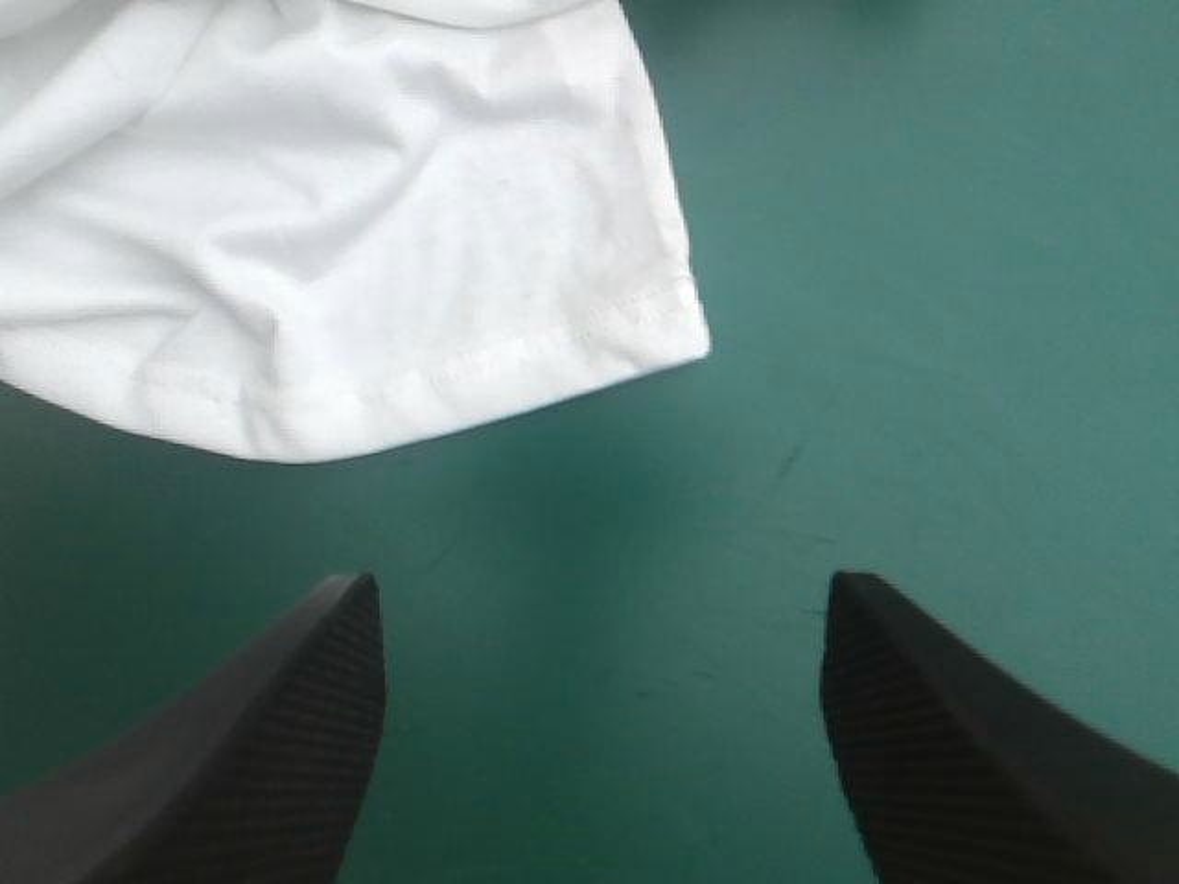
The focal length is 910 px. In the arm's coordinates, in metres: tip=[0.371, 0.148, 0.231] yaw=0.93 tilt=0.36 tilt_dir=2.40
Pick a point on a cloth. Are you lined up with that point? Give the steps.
Cloth: at (308, 229)
Where the gripper would land: (570, 508)
Error right in the image ≈ -0.073 m
Error up in the image ≈ 0.076 m
Image right, in the arm's axes = (cos(yaw), sin(yaw)) = (cos(0.93), sin(0.93)) = (0.598, 0.802)
Image up, in the arm's axes = (-sin(yaw), cos(yaw)) = (-0.802, 0.598)
Move = error right · image right + error up · image up = -0.073 · (0.598, 0.802) + 0.076 · (-0.802, 0.598) = (-0.105, -0.013) m
Target = tip + move = (0.371, 0.148) + (-0.105, -0.013) = (0.266, 0.135) m
Length of the move = √((-0.105)² + (-0.013)²) = 0.106 m
Lined up (within 0.02 m)? 0.106 ≥ 0.02, so no
